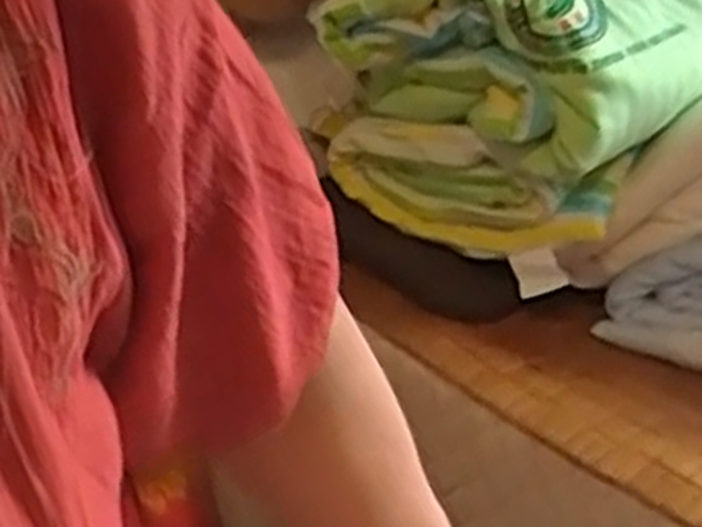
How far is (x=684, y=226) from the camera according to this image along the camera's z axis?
1.02m

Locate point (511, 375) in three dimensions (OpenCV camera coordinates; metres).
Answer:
(0.136, 0.095, 1.012)

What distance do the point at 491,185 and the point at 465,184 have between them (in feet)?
0.10

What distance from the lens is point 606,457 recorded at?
909mm

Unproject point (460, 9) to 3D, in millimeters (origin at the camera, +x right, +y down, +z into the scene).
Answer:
(91, -212, 984)

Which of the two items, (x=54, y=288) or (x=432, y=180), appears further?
(x=432, y=180)

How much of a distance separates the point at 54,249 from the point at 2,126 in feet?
0.11

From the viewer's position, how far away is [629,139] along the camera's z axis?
37.89 inches

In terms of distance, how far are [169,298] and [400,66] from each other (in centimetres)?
76.5

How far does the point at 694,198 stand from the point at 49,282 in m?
0.81

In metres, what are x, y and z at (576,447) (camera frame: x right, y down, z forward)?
(0.175, 0.142, 0.925)

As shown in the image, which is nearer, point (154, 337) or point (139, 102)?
point (139, 102)

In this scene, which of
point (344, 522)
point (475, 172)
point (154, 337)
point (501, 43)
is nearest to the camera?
point (154, 337)

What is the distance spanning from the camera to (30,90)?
0.918 ft

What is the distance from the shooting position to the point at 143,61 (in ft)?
0.99

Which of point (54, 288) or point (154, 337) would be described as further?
point (154, 337)

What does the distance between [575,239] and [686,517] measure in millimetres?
278

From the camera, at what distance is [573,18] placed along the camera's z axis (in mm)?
956

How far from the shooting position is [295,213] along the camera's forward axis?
1.464ft

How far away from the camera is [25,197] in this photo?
0.28 m

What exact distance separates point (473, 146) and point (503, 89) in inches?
4.22

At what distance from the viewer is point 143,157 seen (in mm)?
325

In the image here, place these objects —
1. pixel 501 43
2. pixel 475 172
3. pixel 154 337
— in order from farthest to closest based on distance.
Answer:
pixel 475 172 → pixel 501 43 → pixel 154 337
